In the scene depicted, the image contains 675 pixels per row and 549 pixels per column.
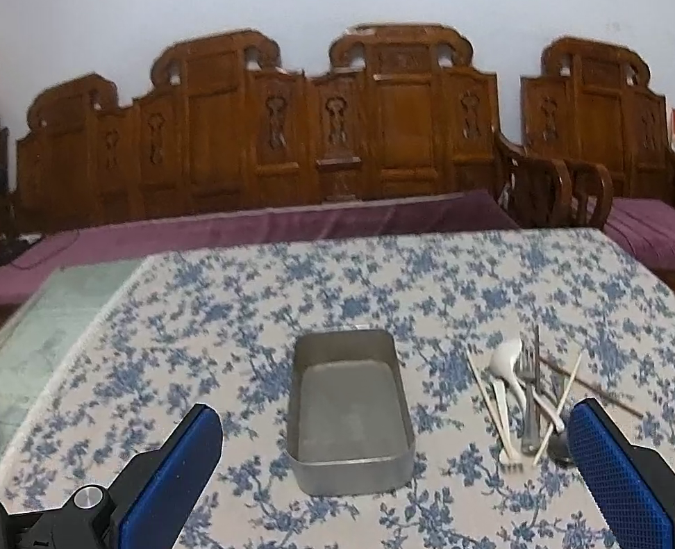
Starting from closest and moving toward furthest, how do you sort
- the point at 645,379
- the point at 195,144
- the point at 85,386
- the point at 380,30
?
the point at 645,379 → the point at 85,386 → the point at 380,30 → the point at 195,144

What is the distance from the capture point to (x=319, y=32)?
1398mm

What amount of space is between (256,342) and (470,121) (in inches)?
47.78

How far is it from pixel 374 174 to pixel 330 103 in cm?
30.5

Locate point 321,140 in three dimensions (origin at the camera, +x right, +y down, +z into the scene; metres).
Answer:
(-0.066, -0.482, 1.488)

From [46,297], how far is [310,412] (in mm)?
728

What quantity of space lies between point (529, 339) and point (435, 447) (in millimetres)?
244

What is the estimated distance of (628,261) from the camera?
2.435 feet

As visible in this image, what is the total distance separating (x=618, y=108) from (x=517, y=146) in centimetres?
60.2

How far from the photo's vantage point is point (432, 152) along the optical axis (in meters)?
1.47

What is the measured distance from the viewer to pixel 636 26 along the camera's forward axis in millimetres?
1241

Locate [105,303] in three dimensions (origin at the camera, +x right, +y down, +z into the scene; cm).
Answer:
(-46.6, 5.4, 76.4)

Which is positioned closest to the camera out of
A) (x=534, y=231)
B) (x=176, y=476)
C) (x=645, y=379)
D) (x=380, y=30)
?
(x=176, y=476)

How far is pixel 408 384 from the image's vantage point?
20.14 inches

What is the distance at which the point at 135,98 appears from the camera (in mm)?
1487

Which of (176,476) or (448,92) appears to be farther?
(448,92)

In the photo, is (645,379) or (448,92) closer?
(645,379)

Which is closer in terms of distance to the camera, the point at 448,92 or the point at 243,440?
the point at 243,440

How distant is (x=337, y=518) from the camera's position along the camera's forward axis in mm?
354

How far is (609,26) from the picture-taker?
1.27 m

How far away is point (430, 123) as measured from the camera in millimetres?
1452

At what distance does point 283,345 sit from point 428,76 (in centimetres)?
121.7

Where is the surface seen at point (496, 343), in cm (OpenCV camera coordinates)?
(22.2, 9.7, 56.4)
